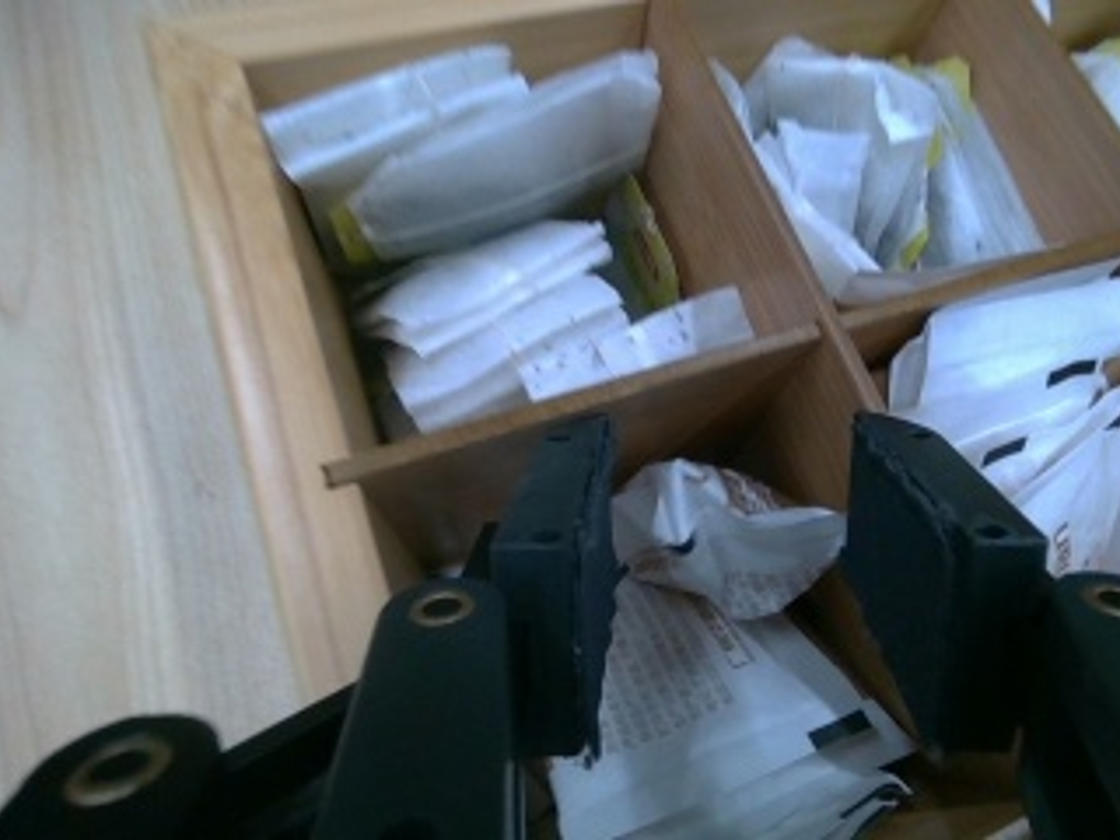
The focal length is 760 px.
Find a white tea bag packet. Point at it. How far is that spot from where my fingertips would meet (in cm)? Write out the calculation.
Where the fingertips would meet: at (727, 464), depth ≈ 11.2 cm
White tea bag packet: at (708, 537), depth ≈ 11.7 cm
Forward = object depth − fingertip depth = 11.7 − 11.2 = 0.5 cm
Right of the fingertips ≈ -0.2 cm
Down from the fingertips ≈ 1.1 cm
Straight-line distance = √(forward² + right² + down²) = √(0.5² + (-0.2)² + 1.1²) = 1.2 cm
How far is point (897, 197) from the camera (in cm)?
15.0
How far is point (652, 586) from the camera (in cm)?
13.2
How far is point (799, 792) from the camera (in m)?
0.110
